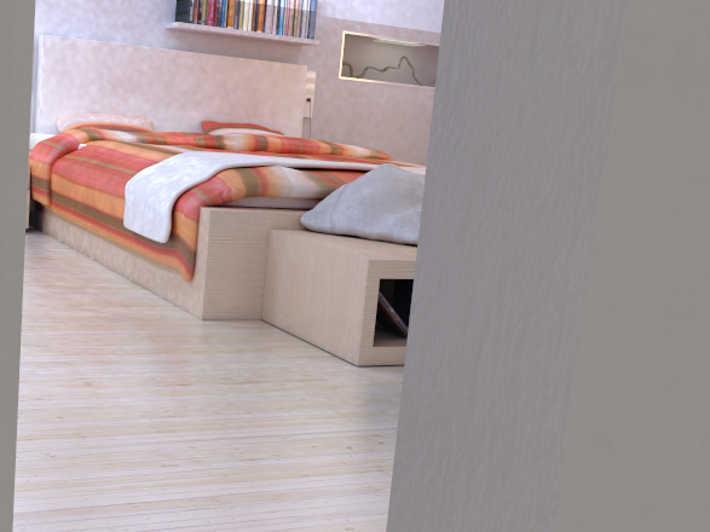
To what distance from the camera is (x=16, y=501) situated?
5.72 ft

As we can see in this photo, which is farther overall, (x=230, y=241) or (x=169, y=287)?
(x=169, y=287)

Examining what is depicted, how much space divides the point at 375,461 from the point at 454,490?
131cm

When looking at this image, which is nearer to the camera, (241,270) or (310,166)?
(241,270)

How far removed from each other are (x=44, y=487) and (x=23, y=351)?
103 centimetres

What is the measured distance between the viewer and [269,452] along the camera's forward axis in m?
2.15

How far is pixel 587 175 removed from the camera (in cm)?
75

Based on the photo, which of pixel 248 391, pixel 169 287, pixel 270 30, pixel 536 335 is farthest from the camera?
pixel 270 30

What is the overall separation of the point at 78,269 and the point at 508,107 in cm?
361

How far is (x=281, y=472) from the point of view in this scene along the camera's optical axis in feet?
6.68

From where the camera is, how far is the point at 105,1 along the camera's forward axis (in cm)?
613

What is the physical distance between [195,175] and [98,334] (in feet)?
2.61

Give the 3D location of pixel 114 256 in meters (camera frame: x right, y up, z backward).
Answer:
(-0.96, 0.04, -4.25)

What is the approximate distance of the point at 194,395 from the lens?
8.26ft

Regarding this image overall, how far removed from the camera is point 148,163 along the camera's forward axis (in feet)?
13.5

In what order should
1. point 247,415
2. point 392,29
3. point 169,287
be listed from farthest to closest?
point 392,29, point 169,287, point 247,415

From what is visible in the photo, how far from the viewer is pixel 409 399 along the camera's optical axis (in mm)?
938

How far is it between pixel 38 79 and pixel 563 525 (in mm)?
5680

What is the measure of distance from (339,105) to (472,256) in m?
6.21

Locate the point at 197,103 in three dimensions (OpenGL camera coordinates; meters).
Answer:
(-0.94, 0.97, -6.39)

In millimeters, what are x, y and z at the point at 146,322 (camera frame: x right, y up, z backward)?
(-651, -176, -3325)

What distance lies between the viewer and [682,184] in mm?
776

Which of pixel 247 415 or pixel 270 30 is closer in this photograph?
pixel 247 415
